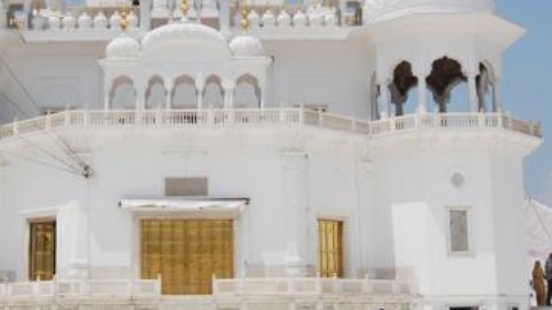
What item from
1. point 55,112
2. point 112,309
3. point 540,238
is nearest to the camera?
point 112,309

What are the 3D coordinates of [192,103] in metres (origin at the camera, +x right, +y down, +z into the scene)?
(-2.87, -1.76, 33.44)

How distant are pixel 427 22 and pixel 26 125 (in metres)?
13.0

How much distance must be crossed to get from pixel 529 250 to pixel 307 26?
16611 millimetres

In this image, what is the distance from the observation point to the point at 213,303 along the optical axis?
26.1 m

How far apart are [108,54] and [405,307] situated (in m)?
11.9

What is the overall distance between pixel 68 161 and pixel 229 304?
22.7ft

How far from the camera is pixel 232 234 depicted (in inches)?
1149

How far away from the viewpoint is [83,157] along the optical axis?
95.4 feet

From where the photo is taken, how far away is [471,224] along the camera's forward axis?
3019 centimetres

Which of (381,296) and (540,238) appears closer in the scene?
(381,296)

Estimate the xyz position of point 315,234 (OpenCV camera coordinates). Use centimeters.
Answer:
(117, 239, 2975)

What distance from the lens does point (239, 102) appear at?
33.4 m

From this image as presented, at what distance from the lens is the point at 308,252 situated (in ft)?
95.8

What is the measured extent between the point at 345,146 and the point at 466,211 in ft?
13.7

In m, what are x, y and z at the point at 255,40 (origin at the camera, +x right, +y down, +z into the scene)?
(-0.66, -3.59, 30.81)

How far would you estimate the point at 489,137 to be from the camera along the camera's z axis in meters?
30.6

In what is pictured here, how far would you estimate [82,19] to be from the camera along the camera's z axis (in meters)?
33.5

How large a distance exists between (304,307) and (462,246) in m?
5.89

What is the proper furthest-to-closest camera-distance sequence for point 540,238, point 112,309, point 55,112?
point 540,238, point 55,112, point 112,309

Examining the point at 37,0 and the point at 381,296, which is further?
the point at 37,0

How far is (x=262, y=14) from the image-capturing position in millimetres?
34385
